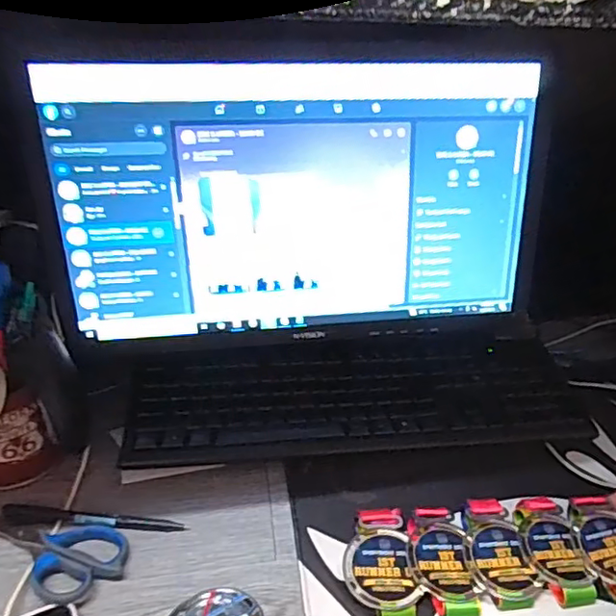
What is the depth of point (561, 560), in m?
0.456
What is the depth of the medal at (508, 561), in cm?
46.2
